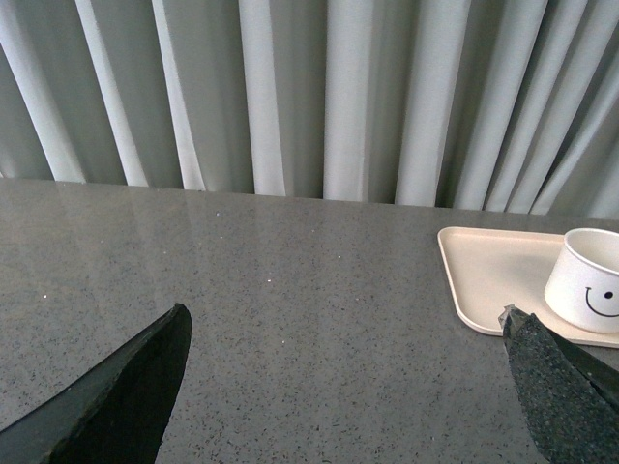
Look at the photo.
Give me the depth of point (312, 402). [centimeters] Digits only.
34.8
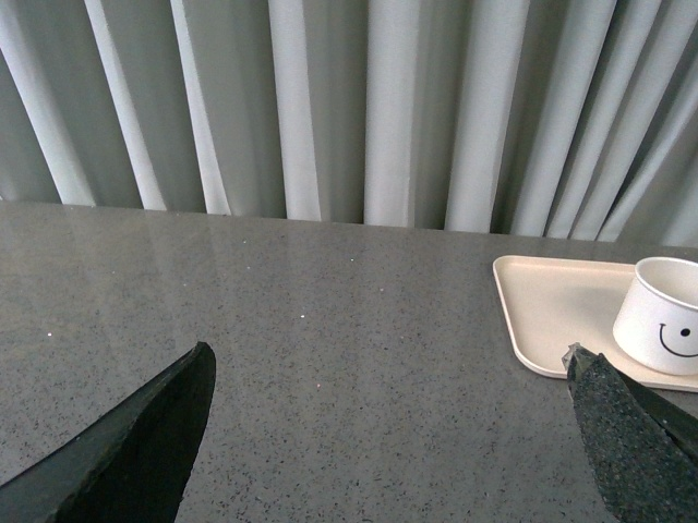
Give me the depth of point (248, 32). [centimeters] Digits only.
59.2
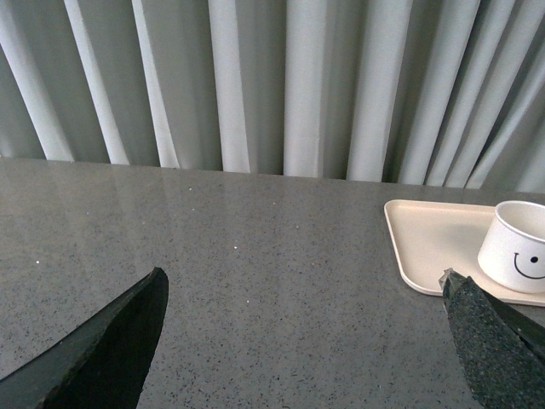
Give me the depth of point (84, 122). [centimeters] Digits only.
74.3
